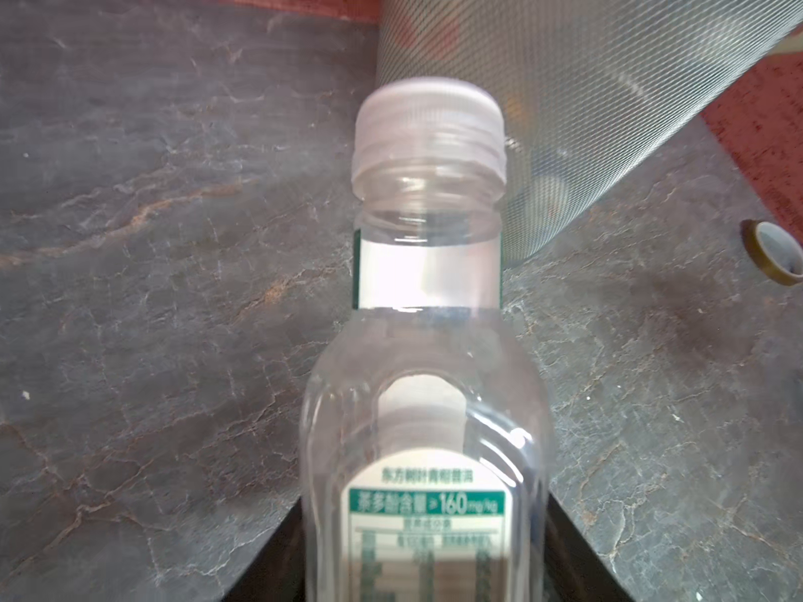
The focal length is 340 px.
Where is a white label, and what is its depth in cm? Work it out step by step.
Position in the image: (425, 506)
Endpoints: (342, 524), (510, 524)
Span in pixels = 510 - 342 = 168 px
True span ≈ 3.0 cm
Depth = focal length × true span / span in pixels = 340 × 3.0 / 168 = 6.1 cm
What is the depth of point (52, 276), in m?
0.224
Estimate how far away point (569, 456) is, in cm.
27.1
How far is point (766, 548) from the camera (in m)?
0.286
